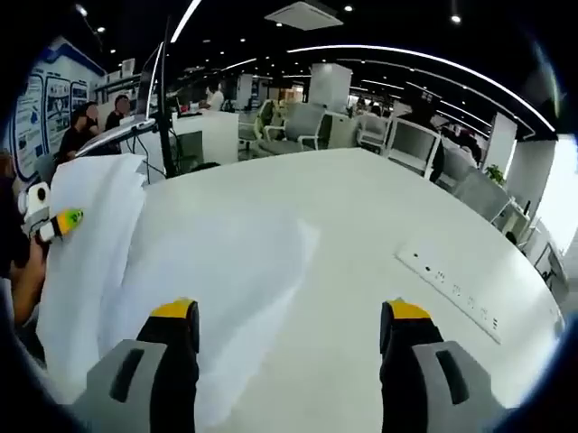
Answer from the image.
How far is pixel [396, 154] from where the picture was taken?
55.9 in

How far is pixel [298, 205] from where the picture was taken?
13.9 in

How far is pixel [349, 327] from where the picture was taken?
6.7 in

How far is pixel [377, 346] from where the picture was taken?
5.9 in

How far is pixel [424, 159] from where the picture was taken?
50.1 in

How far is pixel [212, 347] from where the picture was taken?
5.4 in

